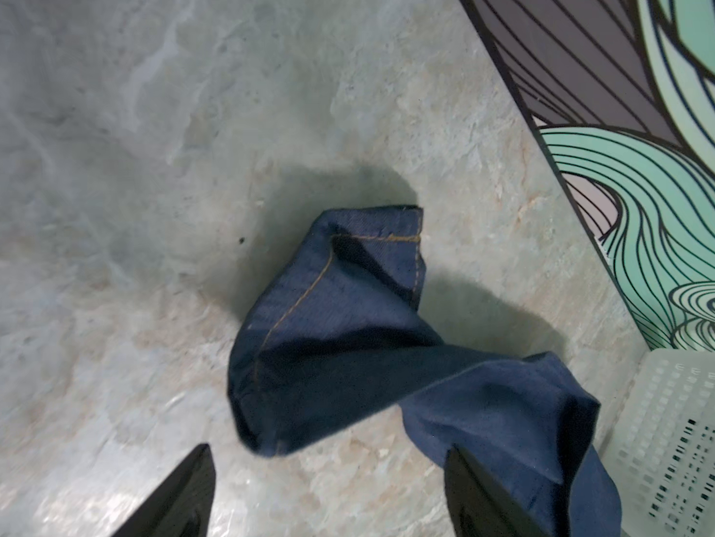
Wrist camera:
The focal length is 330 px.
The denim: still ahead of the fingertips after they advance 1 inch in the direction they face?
Yes
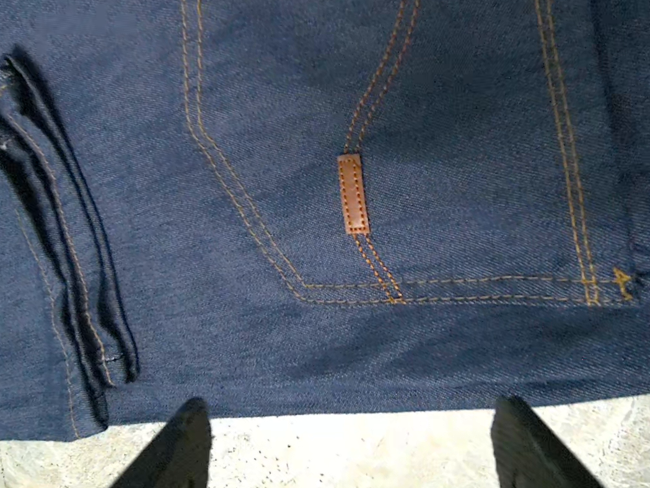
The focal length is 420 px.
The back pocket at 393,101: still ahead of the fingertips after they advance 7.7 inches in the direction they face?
No
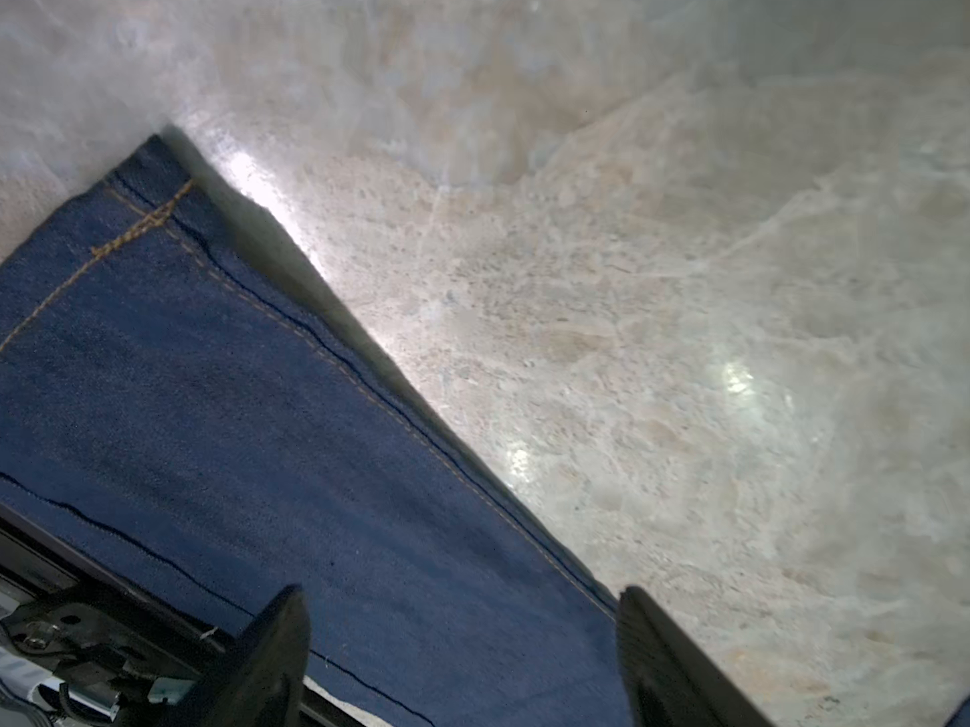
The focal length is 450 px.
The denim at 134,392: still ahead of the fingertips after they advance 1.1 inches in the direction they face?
Yes
